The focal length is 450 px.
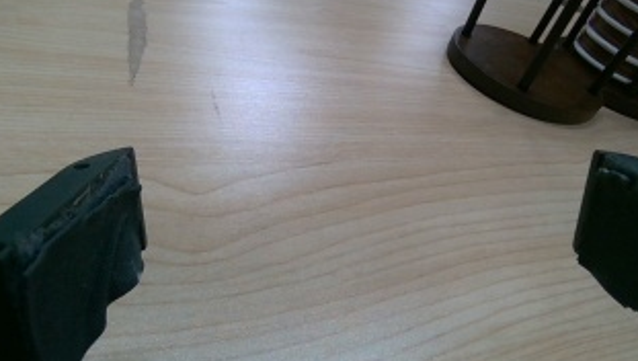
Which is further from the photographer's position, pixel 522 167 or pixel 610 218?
pixel 522 167

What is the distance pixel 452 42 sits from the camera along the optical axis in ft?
1.000

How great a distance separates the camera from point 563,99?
27.7 centimetres

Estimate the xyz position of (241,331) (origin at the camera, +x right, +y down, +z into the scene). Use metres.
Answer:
(-0.023, 0.043, 0.130)

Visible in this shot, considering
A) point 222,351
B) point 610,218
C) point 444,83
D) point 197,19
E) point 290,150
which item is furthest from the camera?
point 444,83

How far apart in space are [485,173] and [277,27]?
0.150 meters

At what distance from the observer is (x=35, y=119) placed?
166mm

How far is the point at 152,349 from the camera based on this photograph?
4.72 inches

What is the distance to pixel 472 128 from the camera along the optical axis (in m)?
0.245

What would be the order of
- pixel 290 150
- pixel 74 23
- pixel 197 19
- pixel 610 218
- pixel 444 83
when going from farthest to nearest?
1. pixel 444 83
2. pixel 197 19
3. pixel 74 23
4. pixel 290 150
5. pixel 610 218

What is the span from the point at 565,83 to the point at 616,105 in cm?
4.9

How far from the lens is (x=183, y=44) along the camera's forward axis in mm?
231

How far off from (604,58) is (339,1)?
0.194 m

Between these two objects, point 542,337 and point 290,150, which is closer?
point 542,337

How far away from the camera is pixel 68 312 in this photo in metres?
0.067

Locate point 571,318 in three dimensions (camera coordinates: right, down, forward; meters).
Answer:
(0.092, 0.050, 0.165)

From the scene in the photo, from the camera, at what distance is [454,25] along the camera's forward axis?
357 mm

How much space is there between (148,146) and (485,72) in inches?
8.09

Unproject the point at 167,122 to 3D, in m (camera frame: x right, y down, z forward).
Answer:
(-0.064, -0.025, 0.185)

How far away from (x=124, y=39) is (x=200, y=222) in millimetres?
123

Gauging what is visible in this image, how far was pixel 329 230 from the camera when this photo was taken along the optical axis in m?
0.165

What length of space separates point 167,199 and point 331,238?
0.060m

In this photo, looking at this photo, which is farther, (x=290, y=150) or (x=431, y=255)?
(x=290, y=150)
